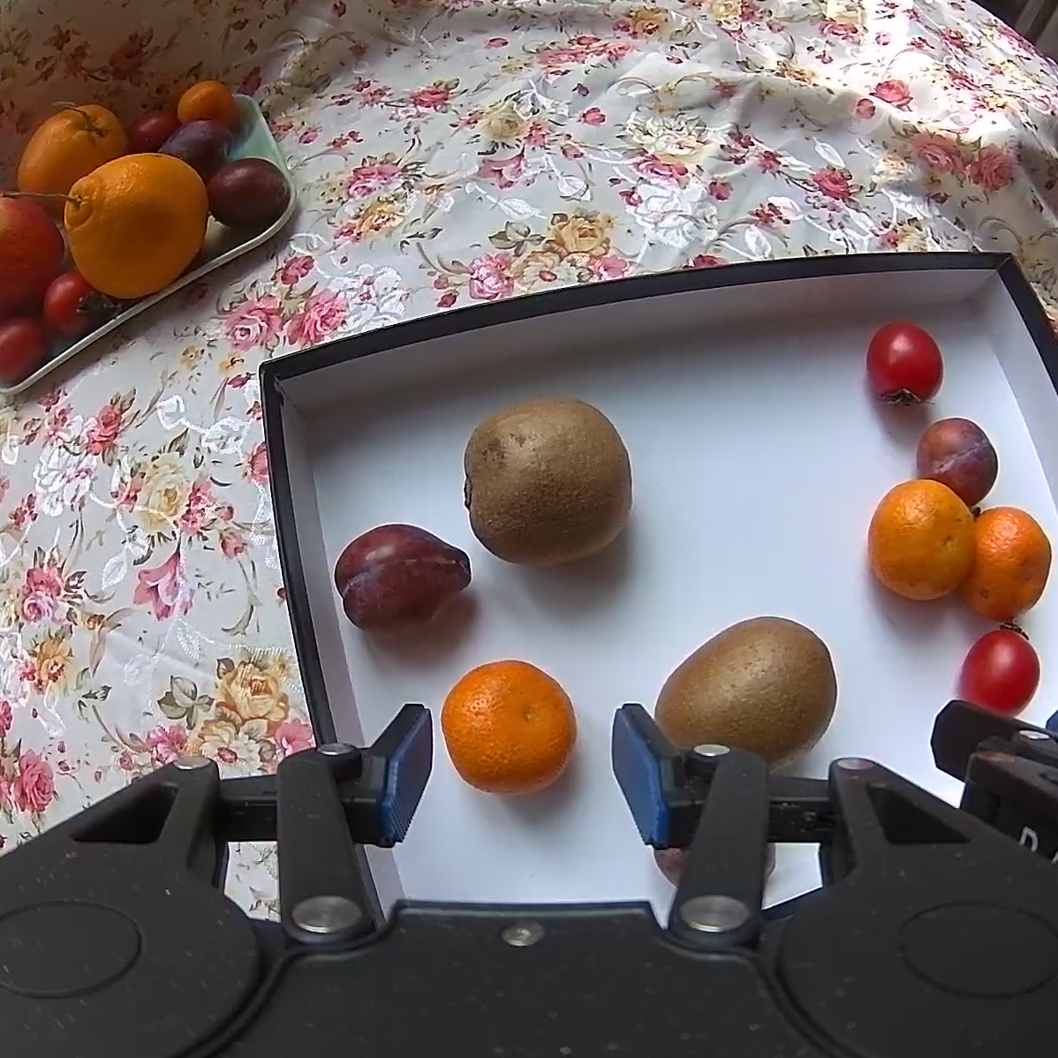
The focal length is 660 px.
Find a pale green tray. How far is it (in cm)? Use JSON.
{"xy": [235, 228], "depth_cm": 26.1}
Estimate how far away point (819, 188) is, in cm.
27.0
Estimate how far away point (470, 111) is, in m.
0.286
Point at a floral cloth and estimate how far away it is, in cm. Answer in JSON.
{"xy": [606, 149], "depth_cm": 27.4}
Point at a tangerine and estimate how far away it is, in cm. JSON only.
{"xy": [508, 725], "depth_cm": 18.5}
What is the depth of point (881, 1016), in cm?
4.1
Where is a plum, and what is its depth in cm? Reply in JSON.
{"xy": [400, 575], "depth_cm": 19.6}
